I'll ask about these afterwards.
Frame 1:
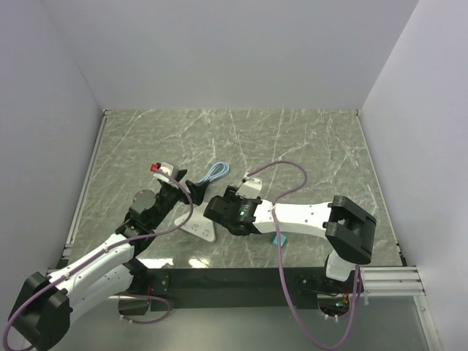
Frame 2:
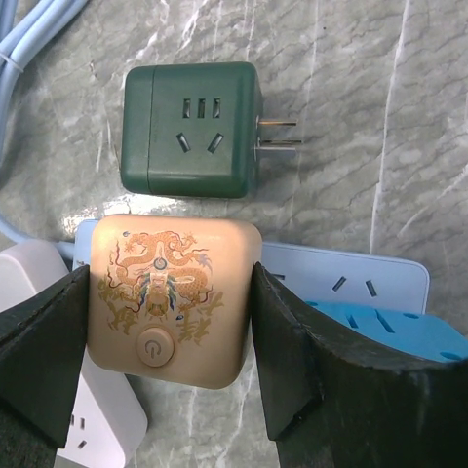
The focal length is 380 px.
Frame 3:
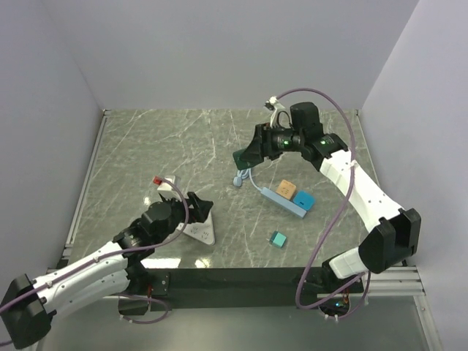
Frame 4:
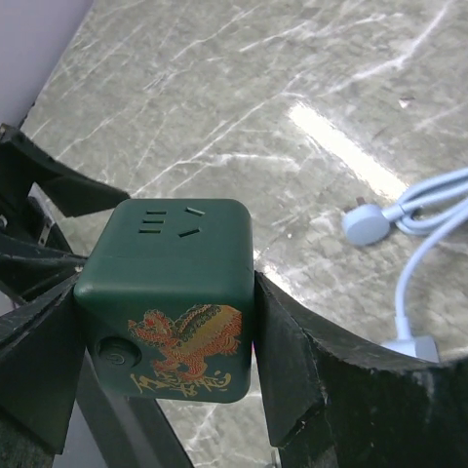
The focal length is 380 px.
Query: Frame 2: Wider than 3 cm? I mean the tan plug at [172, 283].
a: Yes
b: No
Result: a
